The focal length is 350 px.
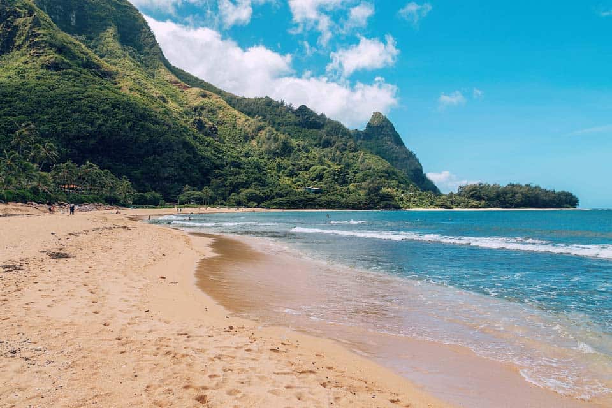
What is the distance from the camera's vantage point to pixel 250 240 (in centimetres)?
3194

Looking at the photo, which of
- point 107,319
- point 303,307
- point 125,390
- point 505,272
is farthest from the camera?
point 505,272

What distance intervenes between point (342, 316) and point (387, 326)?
129 cm

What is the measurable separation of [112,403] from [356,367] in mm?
3801

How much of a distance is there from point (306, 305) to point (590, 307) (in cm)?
885

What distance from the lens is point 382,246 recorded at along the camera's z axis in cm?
2830

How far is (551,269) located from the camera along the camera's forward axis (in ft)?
59.5

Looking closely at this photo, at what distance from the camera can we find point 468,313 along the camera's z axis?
1007 centimetres

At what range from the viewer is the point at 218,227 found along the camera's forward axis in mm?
48938

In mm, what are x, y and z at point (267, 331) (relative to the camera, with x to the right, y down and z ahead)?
(-863, 2844, 7762)

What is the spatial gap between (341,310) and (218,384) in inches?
225

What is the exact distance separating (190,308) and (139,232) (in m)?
21.9

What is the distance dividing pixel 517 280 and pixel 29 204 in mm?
59733

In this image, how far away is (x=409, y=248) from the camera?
26812mm

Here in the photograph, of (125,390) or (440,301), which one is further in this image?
(440,301)

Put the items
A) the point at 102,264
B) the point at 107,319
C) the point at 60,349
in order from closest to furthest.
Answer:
1. the point at 60,349
2. the point at 107,319
3. the point at 102,264

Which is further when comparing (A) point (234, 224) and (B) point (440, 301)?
(A) point (234, 224)

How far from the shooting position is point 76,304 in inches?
311

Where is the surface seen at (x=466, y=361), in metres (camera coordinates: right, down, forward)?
(3.13, 3.07, 6.75)

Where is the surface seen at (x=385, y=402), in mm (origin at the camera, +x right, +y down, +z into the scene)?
(1102, 2758, 4820)

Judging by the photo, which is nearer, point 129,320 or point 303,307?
point 129,320

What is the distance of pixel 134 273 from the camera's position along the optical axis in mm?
12555

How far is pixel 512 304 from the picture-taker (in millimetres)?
11211
